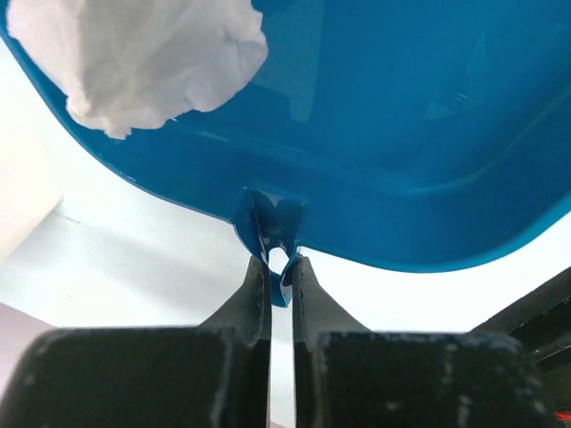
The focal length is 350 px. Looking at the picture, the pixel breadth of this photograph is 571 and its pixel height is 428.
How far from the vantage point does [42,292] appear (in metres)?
0.387

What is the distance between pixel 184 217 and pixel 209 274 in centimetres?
5.9

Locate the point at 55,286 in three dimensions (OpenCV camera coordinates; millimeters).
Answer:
(-248, 74, 368)

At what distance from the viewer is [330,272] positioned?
240 mm

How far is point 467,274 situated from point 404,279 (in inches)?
1.46

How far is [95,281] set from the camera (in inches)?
13.29

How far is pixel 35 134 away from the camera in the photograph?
0.223 metres

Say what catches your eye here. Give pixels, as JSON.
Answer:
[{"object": "paper scrap", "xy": [152, 53]}, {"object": "dustpan", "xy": [401, 134]}]

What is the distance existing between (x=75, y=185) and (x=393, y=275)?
0.234 meters

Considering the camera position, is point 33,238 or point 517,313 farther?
point 33,238

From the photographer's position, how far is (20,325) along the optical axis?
47.3cm

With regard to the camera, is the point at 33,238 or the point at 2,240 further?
the point at 33,238

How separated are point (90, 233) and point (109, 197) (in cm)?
5.6

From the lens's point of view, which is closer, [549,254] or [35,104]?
[549,254]

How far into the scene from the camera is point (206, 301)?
12.07 inches

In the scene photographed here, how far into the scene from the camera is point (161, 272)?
296mm

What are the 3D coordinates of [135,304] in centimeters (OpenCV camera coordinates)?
(-15.3, 8.7, 34.6)

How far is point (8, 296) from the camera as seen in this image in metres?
0.422
